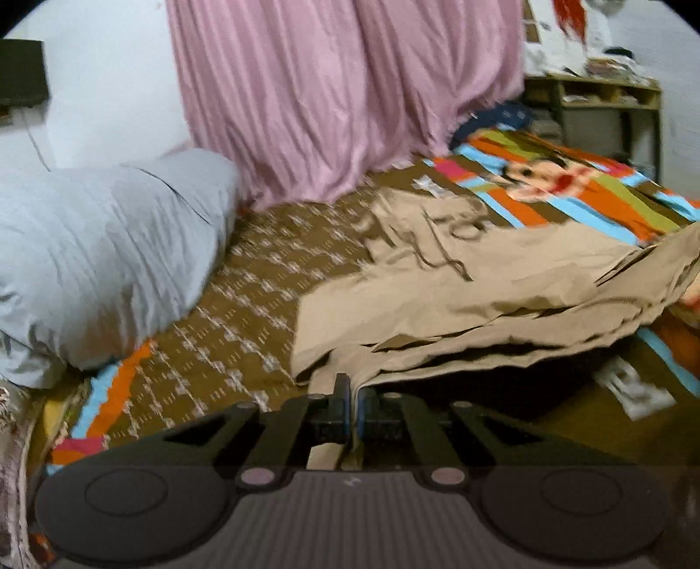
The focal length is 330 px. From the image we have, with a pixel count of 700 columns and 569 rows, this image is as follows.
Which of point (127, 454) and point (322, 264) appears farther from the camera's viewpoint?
point (322, 264)

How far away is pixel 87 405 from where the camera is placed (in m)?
0.491

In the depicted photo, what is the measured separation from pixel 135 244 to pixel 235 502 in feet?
2.418

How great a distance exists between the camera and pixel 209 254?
2.518 ft

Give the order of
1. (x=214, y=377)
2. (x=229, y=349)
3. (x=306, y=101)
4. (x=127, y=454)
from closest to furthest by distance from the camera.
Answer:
(x=127, y=454)
(x=214, y=377)
(x=229, y=349)
(x=306, y=101)

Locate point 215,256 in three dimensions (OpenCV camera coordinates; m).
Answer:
(-0.361, -0.123, 0.788)

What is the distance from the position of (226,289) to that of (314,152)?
2.173 feet

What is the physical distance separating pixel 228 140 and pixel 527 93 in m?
1.422

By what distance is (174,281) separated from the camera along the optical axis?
68.1 centimetres

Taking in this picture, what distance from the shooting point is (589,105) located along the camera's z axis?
41.23 inches

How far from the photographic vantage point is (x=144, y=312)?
610mm

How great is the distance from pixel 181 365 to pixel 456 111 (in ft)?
4.871

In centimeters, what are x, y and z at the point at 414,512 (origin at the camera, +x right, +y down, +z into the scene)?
(1.1, 3.8, 4.9)

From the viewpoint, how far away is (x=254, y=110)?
3.521 feet

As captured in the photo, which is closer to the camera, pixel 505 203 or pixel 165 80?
pixel 505 203

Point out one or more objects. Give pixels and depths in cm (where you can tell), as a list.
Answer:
- brown patterned bedspread (245, 315): 61.7 cm
- tan hooded jacket (460, 289)
- large grey pillow (96, 254): 49.5 cm

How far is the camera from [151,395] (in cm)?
47.9

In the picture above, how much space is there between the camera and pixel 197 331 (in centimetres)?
62.5
